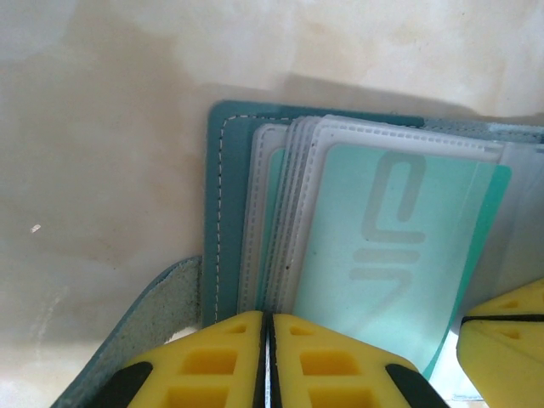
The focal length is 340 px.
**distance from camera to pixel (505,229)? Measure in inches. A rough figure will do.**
4

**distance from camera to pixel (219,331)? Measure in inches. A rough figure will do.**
3

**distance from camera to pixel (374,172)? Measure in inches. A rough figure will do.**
3

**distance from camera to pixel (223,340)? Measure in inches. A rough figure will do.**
3

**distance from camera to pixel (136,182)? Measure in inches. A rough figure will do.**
3

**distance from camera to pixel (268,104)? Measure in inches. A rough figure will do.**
3

